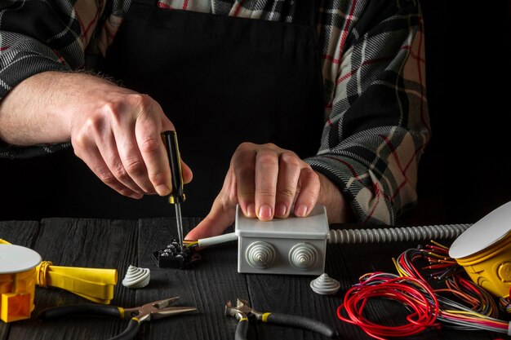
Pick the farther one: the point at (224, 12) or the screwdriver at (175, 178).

point at (224, 12)

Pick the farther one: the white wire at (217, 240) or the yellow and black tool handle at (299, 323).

white wire

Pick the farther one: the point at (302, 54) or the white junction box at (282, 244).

point at (302, 54)

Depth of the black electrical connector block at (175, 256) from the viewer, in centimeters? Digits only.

106.1

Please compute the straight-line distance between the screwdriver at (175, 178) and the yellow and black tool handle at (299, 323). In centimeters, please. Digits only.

20.7

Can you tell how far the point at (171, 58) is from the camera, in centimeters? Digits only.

145.1

